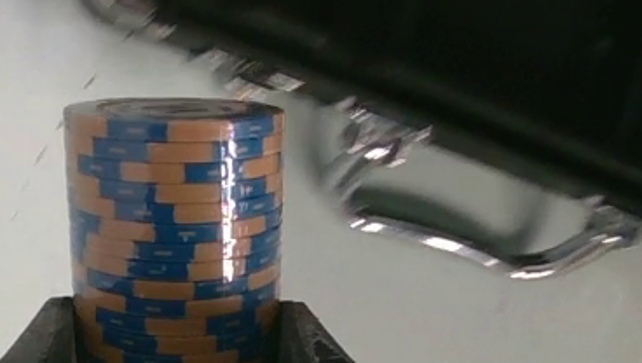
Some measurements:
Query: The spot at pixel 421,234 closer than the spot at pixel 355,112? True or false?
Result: False
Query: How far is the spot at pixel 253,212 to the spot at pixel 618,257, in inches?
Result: 9.7 inches
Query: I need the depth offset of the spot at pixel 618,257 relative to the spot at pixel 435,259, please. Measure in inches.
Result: 1.7 inches
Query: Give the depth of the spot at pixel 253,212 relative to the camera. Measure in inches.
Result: 4.9 inches
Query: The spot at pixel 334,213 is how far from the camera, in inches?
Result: 10.4 inches
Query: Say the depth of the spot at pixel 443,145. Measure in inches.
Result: 9.7 inches
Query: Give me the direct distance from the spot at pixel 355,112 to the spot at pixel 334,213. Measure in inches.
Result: 1.9 inches
